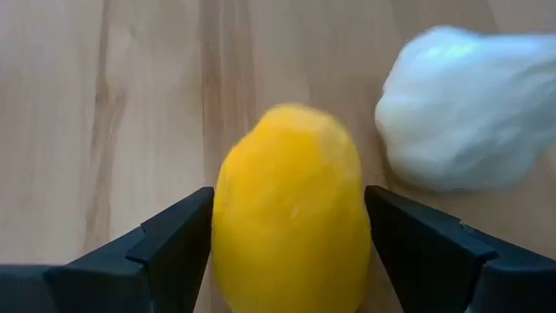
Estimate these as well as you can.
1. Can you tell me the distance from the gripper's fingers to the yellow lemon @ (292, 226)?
3.3 centimeters
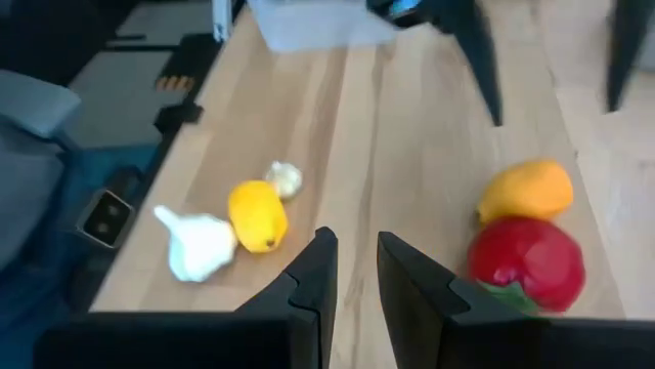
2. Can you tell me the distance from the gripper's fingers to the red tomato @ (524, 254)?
14.9 centimeters
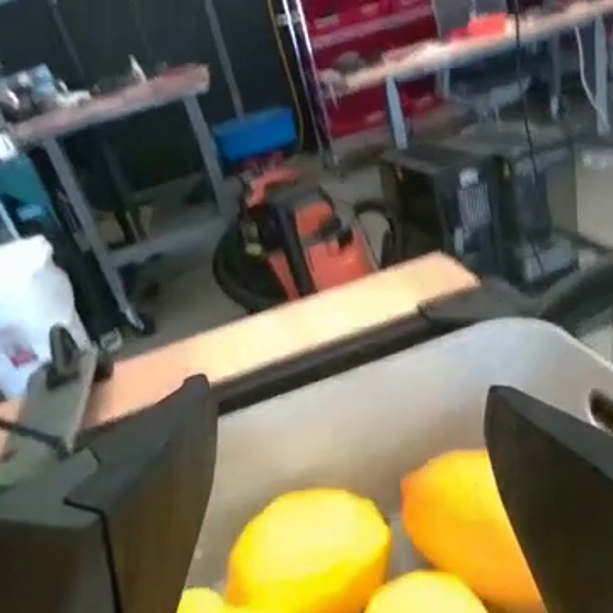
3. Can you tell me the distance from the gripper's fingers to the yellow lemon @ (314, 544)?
11.0 centimeters
